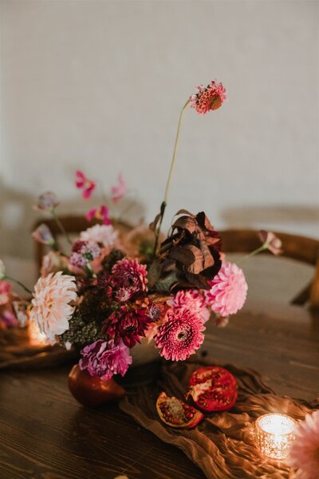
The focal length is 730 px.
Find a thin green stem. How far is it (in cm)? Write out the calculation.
Position in the image: (169, 178)
Endpoints: (153, 256), (188, 100)
Apparent span = √((188 − 153)² + (256 − 100)²) = 160 px
Actual span ≈ 25.5 cm
Distance = focal length × actual span ÷ apparent span = 730 × 25.5 ÷ 160 = 116.3 cm
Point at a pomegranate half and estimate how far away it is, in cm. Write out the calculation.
Position in the image: (212, 389)
Endpoints: (189, 380), (236, 397)
Apparent span = √((236 − 189)² + (397 − 380)²) = 50 px
Actual span ≈ 8.1 cm
Distance = focal length × actual span ÷ apparent span = 730 × 8.1 ÷ 50 = 118.3 cm
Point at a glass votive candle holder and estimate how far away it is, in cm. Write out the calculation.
Position in the image: (274, 435)
Endpoints: (273, 458), (276, 414)
Apparent span = √((276 − 273)² + (458 − 414)²) = 44 px
Actual span ≈ 6.4 cm
Distance = focal length × actual span ÷ apparent span = 730 × 6.4 ÷ 44 = 106.2 cm
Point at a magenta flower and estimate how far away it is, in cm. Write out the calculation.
Position in the image: (227, 290)
Endpoints: (221, 315), (234, 263)
Apparent span = √((234 − 221)² + (315 − 263)²) = 54 px
Actual span ≈ 8.3 cm
Distance = focal length × actual span ÷ apparent span = 730 × 8.3 ÷ 54 = 112.2 cm
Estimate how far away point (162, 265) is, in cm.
111.9
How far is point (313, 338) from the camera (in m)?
1.428
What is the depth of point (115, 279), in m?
1.095
